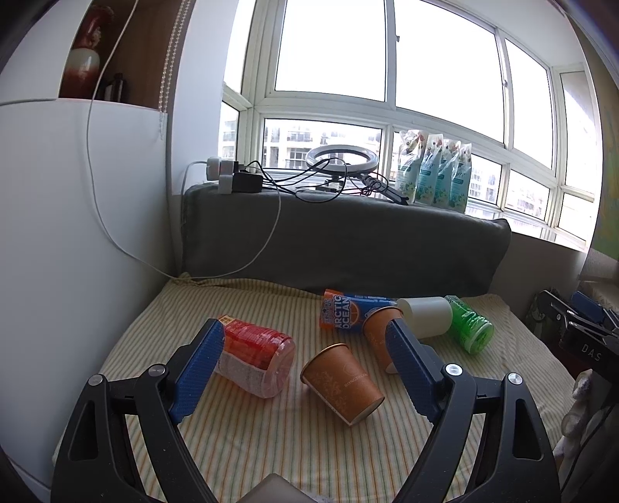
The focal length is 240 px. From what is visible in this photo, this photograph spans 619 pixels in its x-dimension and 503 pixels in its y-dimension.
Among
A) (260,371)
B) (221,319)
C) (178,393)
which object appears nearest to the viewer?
(178,393)

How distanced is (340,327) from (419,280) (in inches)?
10.76

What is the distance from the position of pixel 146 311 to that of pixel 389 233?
1.701ft

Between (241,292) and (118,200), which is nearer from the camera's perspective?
(118,200)

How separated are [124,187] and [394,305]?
52.2 centimetres

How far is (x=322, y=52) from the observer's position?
934 millimetres

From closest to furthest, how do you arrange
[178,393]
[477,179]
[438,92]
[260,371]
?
[178,393]
[260,371]
[438,92]
[477,179]

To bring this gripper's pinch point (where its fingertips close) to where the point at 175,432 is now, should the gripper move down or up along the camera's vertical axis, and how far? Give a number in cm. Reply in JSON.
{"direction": "down", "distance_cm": 1.7}

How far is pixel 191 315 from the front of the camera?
385mm

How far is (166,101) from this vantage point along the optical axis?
379mm

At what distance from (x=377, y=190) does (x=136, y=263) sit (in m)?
0.58

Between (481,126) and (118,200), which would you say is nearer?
(118,200)

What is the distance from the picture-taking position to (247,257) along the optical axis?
1.658 feet

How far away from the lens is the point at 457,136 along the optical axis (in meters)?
1.04

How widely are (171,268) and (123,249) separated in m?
0.19

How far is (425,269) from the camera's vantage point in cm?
51.6

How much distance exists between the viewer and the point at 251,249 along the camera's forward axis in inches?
19.66

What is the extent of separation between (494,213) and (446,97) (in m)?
0.81

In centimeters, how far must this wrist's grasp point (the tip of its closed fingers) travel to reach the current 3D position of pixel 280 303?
32.8

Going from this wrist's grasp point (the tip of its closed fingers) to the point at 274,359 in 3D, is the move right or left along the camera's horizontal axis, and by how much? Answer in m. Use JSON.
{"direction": "left", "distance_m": 0.033}

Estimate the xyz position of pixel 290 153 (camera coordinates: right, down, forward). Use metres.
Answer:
(-0.077, -0.556, 1.200)

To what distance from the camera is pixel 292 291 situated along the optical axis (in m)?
0.50

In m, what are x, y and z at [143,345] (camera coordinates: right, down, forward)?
(-0.254, 0.139, 0.293)

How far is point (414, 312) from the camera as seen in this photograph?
33.9 cm

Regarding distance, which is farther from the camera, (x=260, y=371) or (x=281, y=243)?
(x=281, y=243)

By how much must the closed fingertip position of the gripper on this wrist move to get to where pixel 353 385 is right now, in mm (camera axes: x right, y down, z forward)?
(51, 101, 91)

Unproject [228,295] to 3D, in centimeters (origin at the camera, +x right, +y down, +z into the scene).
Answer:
(-15.3, 7.8, 45.4)
